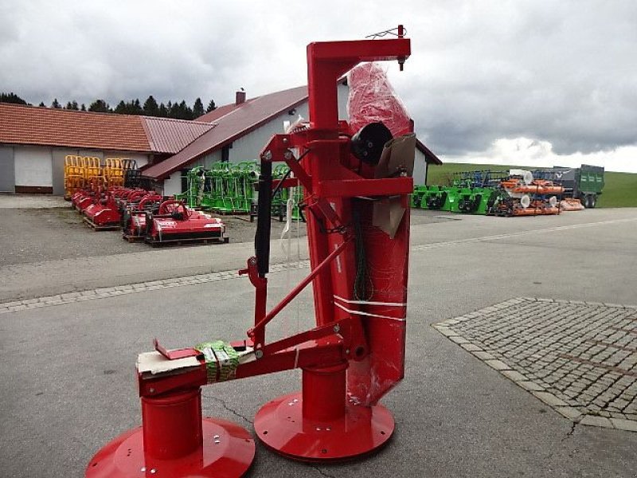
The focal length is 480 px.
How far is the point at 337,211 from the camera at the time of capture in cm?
310

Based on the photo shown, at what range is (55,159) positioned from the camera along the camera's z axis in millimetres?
27391

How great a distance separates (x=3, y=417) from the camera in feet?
11.3

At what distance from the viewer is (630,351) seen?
4.72 meters

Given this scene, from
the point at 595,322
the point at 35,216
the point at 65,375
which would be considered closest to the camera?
the point at 65,375

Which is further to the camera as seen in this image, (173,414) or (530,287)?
(530,287)

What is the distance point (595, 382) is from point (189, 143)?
27.5 m

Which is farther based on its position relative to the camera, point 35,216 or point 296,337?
point 35,216

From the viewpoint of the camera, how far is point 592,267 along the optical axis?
9.55 m

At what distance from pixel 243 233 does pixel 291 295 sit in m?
11.6

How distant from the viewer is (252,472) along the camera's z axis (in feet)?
9.14

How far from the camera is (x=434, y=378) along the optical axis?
13.5 feet

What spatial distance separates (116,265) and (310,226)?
23.0 feet

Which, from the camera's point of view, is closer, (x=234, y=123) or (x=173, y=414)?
(x=173, y=414)

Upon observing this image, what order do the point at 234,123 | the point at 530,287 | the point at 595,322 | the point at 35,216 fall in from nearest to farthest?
1. the point at 595,322
2. the point at 530,287
3. the point at 35,216
4. the point at 234,123

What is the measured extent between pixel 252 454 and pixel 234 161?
22341 millimetres

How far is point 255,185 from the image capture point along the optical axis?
276 cm

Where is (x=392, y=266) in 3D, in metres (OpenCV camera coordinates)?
(0.46, 0.17, 2.98)

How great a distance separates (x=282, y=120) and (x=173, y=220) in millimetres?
14165

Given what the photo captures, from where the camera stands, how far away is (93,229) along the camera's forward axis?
47.4 ft

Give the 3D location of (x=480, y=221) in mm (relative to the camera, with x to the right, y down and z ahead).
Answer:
(6610, -698, 19594)

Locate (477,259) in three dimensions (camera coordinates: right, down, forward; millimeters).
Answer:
(3424, 438, 10352)

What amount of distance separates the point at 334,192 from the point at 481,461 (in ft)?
6.15
